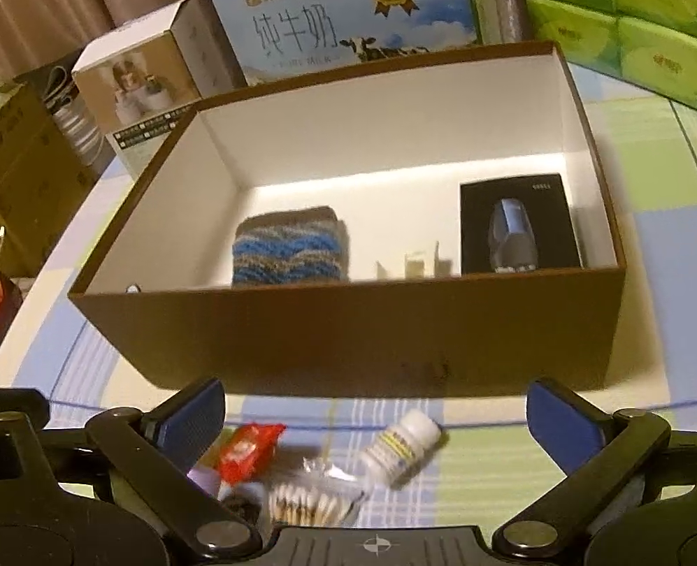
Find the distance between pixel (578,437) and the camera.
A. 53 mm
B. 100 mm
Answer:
B
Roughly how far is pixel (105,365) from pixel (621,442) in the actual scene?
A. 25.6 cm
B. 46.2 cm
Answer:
B
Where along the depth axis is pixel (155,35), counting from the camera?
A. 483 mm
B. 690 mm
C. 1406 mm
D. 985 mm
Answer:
A
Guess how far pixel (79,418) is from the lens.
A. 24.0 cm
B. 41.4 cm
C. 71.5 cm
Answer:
B
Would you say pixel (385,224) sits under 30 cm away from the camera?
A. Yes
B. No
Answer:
B
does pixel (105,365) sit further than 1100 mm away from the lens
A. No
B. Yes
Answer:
A
